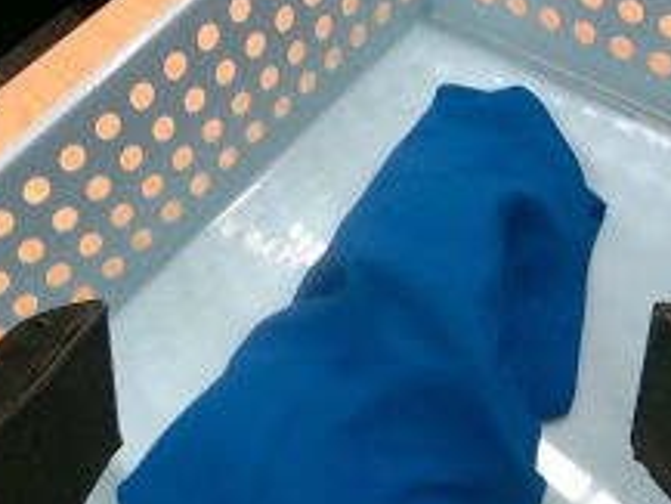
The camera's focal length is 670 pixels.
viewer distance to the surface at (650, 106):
10.0 inches
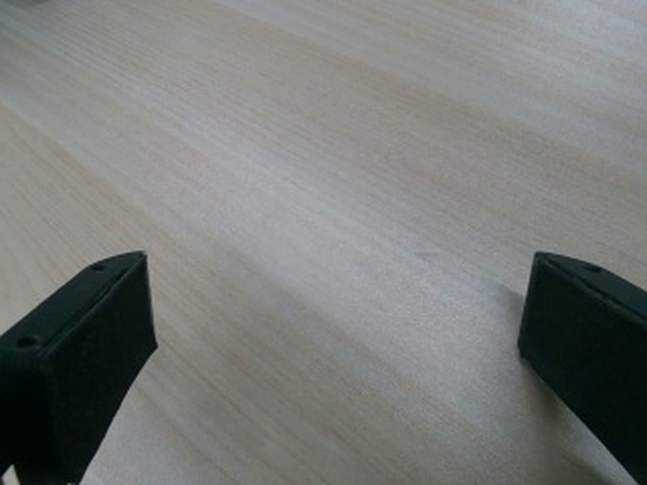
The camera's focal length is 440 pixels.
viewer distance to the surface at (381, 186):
4.9 inches
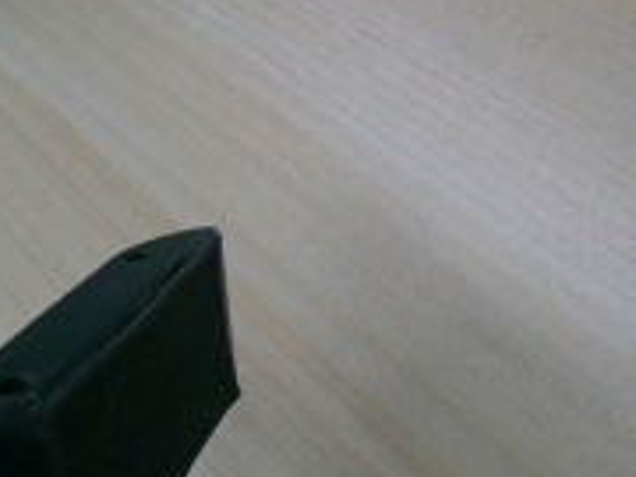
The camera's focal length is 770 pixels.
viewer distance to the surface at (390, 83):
5.3 inches
